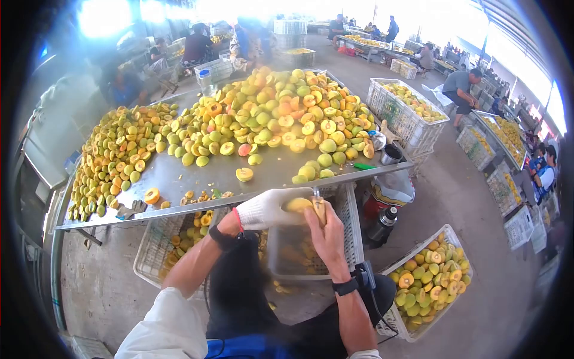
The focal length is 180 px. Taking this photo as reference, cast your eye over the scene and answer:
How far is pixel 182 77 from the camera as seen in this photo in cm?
266.6

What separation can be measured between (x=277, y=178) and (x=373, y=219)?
546mm

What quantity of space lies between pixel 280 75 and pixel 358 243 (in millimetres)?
829

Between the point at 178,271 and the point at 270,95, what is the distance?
31.22 inches

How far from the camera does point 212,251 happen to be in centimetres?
32.2

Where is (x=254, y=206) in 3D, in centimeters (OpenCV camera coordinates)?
(-7.2, 4.9, 33.8)

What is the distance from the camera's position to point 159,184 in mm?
664

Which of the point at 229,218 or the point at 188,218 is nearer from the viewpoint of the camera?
the point at 229,218

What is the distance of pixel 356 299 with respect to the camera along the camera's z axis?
0.305 meters

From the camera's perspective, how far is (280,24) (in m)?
2.565

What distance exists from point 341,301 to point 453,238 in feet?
2.800

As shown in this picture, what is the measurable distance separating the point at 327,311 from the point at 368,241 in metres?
0.568

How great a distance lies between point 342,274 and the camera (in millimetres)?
327

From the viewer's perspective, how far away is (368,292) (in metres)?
0.324

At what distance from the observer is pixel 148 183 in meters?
0.668

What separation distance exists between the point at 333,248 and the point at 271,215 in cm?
13.8

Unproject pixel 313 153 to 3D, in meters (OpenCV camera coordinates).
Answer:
(0.090, -0.119, 0.786)

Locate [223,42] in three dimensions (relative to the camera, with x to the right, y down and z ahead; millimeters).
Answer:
(-1538, -3104, 3034)

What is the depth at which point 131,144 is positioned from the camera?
0.713 metres
